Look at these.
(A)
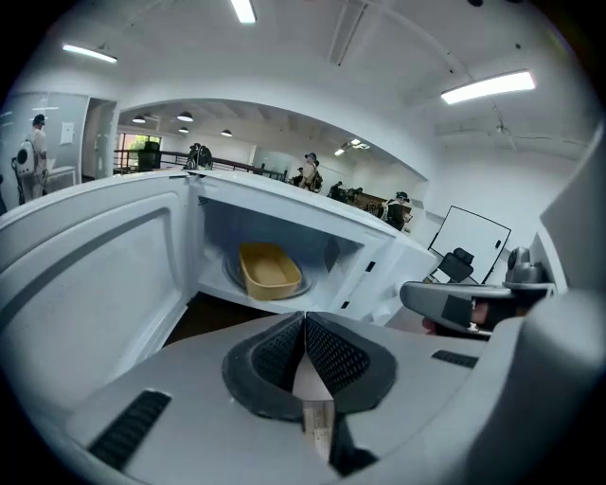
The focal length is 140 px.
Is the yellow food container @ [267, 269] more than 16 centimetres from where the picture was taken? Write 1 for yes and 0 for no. 1
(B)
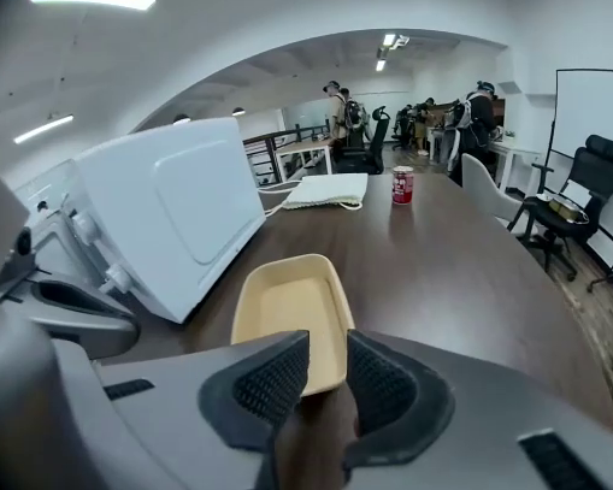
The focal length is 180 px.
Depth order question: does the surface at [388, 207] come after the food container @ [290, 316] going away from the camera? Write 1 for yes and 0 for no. 1
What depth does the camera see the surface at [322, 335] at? 19.2 centimetres or so.
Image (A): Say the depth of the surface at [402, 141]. Looks like 220.2 centimetres.
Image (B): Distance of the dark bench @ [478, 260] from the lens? It's roughly 21.4 centimetres from the lens.
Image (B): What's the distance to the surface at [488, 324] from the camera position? About 13.9 centimetres from the camera.
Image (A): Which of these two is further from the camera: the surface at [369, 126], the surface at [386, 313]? The farther one is the surface at [369, 126].
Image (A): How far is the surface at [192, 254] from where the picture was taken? The depth is 22.0 centimetres.
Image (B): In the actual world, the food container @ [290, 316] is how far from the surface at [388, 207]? Just about 34.0 centimetres.
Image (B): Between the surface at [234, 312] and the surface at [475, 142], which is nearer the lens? I'd say the surface at [234, 312].
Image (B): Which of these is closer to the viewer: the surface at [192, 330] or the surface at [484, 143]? The closer one is the surface at [192, 330].
